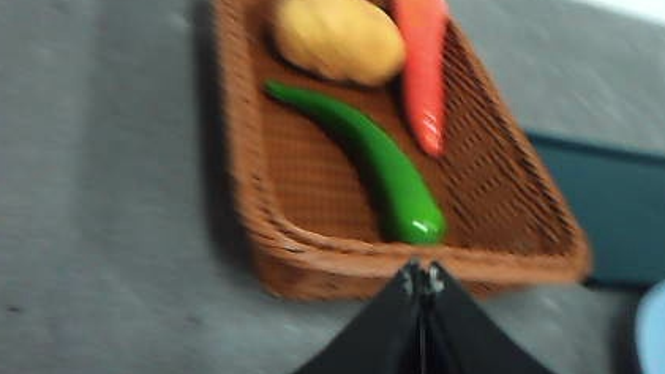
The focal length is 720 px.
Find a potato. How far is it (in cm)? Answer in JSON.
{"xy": [335, 35], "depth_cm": 47.8}
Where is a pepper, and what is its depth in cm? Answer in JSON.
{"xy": [365, 158], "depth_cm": 42.5}
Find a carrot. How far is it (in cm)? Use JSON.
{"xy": [422, 63], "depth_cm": 50.9}
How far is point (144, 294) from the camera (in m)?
0.328
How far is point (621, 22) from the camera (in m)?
0.970
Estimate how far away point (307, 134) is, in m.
0.453
